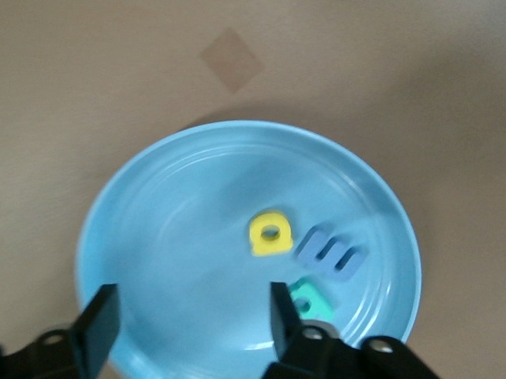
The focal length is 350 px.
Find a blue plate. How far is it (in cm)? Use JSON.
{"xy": [164, 235], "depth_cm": 21.8}
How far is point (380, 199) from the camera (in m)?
0.195
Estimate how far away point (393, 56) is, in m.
0.191
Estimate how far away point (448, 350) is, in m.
0.230
